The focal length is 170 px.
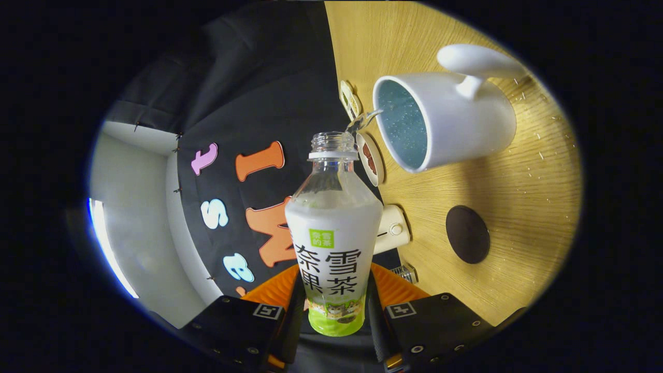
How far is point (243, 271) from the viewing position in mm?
792

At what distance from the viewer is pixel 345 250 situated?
3.36 inches

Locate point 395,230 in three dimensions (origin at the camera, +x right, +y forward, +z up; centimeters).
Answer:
(14.7, 39.0, -10.6)

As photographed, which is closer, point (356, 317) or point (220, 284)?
point (356, 317)

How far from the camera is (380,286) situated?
97 mm

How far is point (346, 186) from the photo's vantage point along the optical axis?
0.090 m

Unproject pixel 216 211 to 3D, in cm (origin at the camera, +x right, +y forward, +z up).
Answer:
(-69.8, 80.8, -12.4)

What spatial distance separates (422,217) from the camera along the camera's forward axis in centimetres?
31.9

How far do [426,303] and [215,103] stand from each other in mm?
1450

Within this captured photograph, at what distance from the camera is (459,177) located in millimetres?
171

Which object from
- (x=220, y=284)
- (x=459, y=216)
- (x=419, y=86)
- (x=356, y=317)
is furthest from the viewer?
(x=220, y=284)

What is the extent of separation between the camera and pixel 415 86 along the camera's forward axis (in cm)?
6.6

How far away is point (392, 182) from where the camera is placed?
1.447 ft

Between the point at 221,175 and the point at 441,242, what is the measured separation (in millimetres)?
1026

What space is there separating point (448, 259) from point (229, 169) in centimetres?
101.3

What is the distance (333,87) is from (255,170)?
64.5 cm

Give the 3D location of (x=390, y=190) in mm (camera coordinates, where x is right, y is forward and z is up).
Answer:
(159, 474, 7)

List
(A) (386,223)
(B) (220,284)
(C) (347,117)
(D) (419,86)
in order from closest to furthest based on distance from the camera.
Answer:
1. (D) (419,86)
2. (A) (386,223)
3. (C) (347,117)
4. (B) (220,284)

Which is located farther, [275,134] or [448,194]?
[275,134]

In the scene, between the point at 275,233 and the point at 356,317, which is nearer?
the point at 356,317

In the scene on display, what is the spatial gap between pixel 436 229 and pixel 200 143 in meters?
1.363

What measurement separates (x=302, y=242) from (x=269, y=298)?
51 mm

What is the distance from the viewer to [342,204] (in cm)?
8.3
